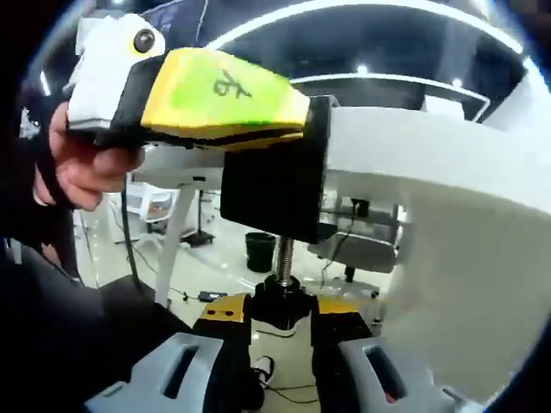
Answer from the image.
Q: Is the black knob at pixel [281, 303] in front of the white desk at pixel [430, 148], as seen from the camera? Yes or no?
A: No.
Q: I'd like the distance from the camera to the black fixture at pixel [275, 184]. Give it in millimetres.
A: 66 mm.
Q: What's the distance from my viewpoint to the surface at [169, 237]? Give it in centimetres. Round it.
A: 56 cm.
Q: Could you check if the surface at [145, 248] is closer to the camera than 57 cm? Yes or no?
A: No.
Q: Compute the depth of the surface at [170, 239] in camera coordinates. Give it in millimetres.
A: 563 mm.
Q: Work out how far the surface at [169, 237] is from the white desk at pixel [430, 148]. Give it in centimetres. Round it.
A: 70 cm.
